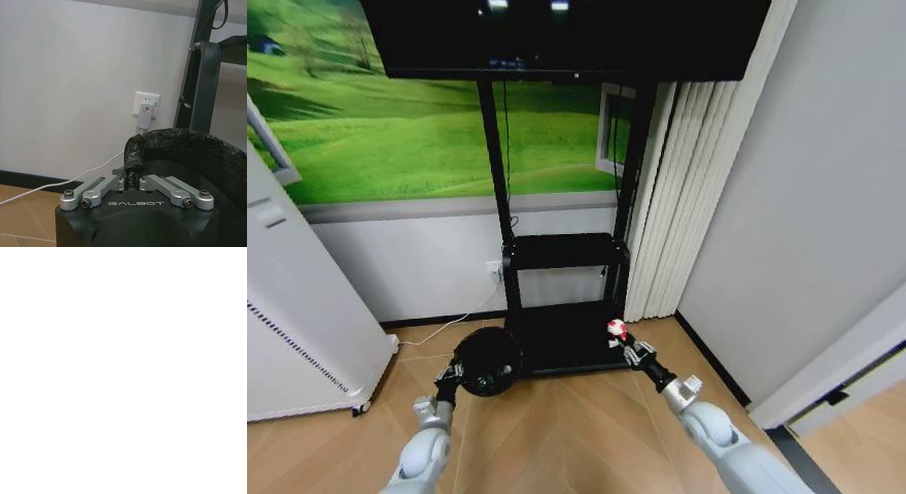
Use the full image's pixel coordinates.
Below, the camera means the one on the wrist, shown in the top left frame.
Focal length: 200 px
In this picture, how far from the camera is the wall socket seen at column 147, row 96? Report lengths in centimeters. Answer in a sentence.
The wall socket seen at column 147, row 96 lies at roughly 70.2 cm from the camera.
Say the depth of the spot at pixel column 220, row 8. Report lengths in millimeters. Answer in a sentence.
The distance between the lens and the spot at pixel column 220, row 8 is 646 mm.
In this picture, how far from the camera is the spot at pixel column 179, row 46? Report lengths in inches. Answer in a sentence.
Looking through the camera, the spot at pixel column 179, row 46 is about 26.4 in away.
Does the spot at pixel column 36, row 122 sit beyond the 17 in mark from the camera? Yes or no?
Yes.
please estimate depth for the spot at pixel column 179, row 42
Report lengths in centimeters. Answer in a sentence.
In this image, the depth of the spot at pixel column 179, row 42 is roughly 66.9 cm.
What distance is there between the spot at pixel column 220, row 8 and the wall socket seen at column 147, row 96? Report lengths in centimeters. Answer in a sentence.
Going straight from the spot at pixel column 220, row 8 to the wall socket seen at column 147, row 96 covers 35.6 cm.
